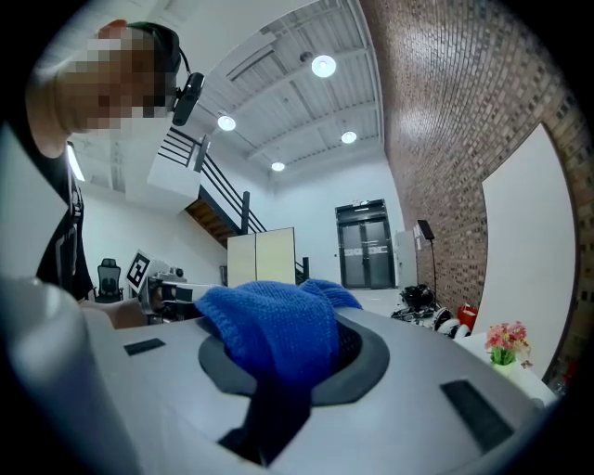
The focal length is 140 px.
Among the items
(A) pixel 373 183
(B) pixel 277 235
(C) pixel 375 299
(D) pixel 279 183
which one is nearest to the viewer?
(B) pixel 277 235

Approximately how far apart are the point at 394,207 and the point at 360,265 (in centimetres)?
253.6

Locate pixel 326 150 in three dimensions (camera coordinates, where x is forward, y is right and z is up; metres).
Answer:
(5.978, 1.403, 3.955)

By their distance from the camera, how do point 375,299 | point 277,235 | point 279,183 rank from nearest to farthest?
point 277,235 → point 375,299 → point 279,183

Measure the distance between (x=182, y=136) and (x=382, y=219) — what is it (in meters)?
6.574

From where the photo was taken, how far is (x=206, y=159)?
318.4 cm

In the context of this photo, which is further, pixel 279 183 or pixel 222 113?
pixel 279 183

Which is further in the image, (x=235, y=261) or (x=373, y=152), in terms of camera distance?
(x=373, y=152)

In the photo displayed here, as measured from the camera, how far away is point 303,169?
21.278 feet

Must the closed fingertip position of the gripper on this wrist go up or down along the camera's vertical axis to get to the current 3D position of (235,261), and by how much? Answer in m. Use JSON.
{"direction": "down", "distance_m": 0.577}

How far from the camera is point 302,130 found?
454.9 cm

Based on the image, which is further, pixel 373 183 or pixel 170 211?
pixel 373 183

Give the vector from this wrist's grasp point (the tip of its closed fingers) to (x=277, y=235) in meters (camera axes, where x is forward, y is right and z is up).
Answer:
(2.600, -0.354, 0.038)

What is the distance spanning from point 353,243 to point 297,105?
5396 mm

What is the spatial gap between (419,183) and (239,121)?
5947 millimetres

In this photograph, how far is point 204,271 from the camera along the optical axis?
12.530 feet

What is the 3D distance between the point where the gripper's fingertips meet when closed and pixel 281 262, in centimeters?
253.5

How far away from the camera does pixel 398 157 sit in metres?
3.322

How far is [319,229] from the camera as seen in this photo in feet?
19.018

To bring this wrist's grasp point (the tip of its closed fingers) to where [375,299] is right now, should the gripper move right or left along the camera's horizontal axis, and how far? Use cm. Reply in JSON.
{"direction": "right", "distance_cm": 228.4}

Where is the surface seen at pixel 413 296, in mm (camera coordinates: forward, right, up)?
(2440, 2609, -1387)

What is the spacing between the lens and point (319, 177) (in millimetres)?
6071

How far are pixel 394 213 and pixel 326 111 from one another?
14.545ft

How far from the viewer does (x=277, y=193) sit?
707.8 centimetres

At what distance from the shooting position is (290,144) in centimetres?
550.3

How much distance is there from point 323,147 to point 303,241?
4.388m

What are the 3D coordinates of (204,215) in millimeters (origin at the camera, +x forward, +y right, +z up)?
(3529, -2590, 528)
